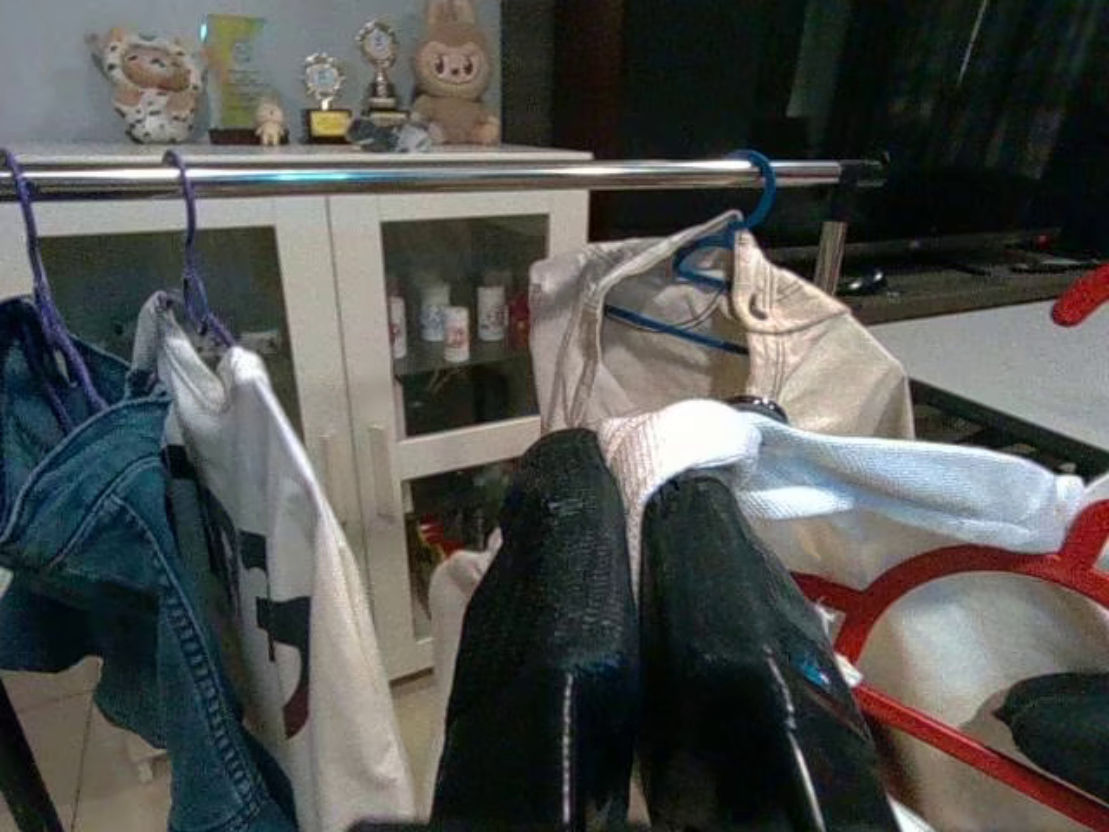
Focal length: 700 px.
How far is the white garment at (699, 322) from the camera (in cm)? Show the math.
Physical size ~ 27.7 cm
Edge pixels: (531, 318), (862, 326)
Size in the image = sqrt((862 - 531)**2 + (326 - 318)**2) = 331 px
Distance from the camera = focal length * physical size / size in the image = 700 * 27.7 / 331 = 58.6 cm
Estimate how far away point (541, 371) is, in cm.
62.7
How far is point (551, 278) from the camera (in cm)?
60.5
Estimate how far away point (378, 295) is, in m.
0.91
